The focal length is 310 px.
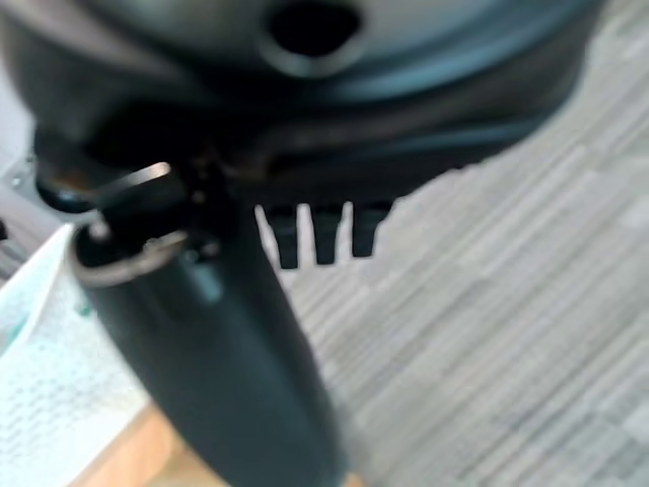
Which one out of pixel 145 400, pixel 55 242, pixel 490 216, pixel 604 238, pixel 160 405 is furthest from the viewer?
pixel 490 216

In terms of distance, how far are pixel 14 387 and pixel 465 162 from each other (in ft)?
1.229

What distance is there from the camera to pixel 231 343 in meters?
0.060

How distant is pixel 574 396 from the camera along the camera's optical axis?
0.445 m

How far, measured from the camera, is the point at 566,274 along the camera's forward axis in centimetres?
53.5

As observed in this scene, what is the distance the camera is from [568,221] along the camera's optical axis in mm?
579

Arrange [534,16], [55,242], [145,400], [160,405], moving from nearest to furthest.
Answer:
[534,16] → [160,405] → [145,400] → [55,242]

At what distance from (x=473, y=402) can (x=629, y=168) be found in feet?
1.718

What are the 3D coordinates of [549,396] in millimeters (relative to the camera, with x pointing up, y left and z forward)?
(-214, -339, 461)

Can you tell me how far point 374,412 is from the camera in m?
0.590

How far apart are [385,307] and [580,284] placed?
35.0 cm

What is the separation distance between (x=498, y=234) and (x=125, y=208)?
711 mm

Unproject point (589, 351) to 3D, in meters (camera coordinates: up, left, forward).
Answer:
(-0.148, -0.402, 0.462)

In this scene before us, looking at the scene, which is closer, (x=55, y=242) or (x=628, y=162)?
(x=55, y=242)

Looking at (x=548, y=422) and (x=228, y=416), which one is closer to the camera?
(x=228, y=416)

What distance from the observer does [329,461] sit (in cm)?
8.9

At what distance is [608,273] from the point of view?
50.1 centimetres

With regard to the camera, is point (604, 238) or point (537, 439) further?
point (604, 238)

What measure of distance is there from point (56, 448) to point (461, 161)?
0.438 meters

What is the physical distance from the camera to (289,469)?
0.082 meters

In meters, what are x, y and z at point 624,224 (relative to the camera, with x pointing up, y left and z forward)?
(0.050, -0.519, 0.525)

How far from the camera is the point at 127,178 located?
0.175 feet

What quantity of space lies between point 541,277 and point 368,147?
0.637m
